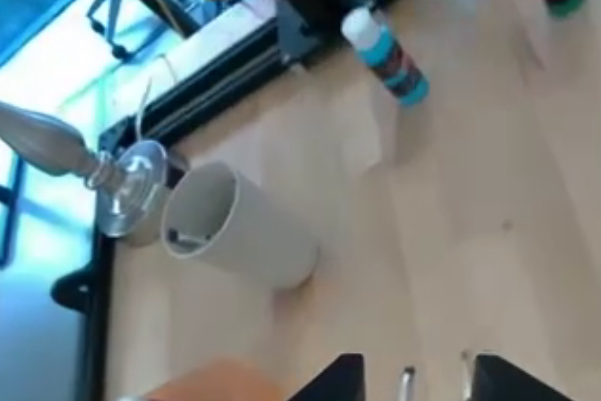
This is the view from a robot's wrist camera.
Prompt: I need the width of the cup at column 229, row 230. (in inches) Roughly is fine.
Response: 3

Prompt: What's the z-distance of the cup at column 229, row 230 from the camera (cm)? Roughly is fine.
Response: 47

